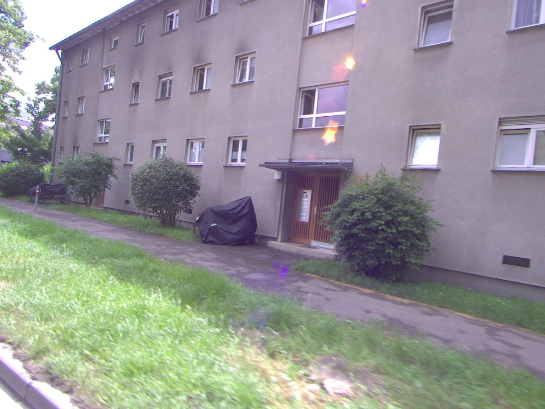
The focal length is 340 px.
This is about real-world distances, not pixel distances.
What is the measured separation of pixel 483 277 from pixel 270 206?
6.04 m

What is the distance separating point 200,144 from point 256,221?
4.63 m

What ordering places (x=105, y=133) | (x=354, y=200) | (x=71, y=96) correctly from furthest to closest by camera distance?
(x=71, y=96), (x=105, y=133), (x=354, y=200)

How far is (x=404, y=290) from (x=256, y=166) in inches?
258

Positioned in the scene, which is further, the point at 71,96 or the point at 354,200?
the point at 71,96

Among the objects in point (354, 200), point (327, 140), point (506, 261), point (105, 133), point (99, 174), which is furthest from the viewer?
point (105, 133)

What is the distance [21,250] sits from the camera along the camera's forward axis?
5.69m

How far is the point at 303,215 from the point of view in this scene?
34.0 feet

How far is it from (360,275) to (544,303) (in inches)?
135

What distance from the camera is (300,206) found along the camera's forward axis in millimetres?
10594

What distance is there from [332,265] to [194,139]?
27.4 feet

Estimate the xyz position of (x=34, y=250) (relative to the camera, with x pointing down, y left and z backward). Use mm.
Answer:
(755, 4044, -6007)

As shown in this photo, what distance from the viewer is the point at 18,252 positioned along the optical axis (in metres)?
5.62

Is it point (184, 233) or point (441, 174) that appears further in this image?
point (184, 233)

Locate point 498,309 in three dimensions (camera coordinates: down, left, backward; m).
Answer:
(1.62, -3.64, -5.20)

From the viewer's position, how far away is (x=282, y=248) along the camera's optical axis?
988 cm

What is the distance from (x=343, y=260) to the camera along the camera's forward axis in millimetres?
7472

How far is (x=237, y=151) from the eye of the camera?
12.7 metres

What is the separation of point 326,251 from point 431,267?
293cm

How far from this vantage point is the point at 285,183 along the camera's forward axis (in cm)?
1037

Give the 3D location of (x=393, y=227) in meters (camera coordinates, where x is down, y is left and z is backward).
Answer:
(0.39, -2.15, -5.89)

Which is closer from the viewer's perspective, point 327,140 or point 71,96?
point 327,140

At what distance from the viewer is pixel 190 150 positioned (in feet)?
45.3
